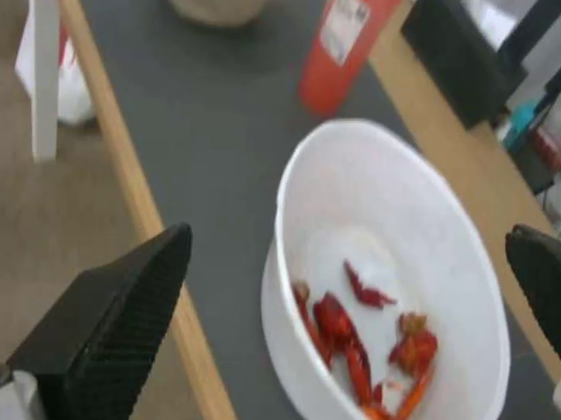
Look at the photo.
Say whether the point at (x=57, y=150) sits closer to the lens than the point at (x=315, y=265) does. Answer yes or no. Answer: no
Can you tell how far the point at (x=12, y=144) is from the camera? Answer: 1181 millimetres
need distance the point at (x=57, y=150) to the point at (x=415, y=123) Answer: 1095 millimetres
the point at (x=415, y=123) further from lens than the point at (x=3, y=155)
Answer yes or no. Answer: no
